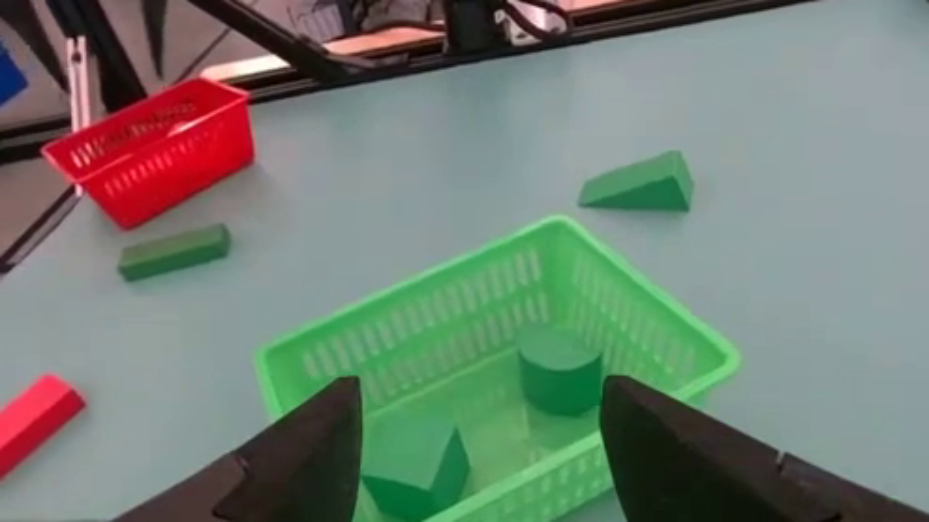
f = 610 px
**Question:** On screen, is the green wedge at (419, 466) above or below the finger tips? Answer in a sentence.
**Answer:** The green wedge at (419, 466) appears below the finger tips in the photo.

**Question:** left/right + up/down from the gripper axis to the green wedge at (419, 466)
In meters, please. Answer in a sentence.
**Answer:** The alignment correction needed for the green wedge at (419, 466) in the gripper frame is 0.012 m to the left and 0.078 m down.

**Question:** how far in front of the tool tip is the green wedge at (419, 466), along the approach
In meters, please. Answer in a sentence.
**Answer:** In the pointing direction, the distance still to close between the jaws and the green wedge at (419, 466) is 0.086 m.

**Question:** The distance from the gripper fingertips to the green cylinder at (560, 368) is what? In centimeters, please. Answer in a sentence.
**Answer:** The gap from the gripper tips to the green cylinder at (560, 368) is around 13.7 cm.

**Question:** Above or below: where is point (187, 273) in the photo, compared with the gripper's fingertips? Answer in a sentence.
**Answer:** In the photo, point (187, 273) is above the gripper's fingertips.

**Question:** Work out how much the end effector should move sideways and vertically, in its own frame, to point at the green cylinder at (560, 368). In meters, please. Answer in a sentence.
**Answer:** Aligning the claw with the green cylinder at (560, 368) in gripper coordinates takes 0.043 m to the right and 0.055 m down.

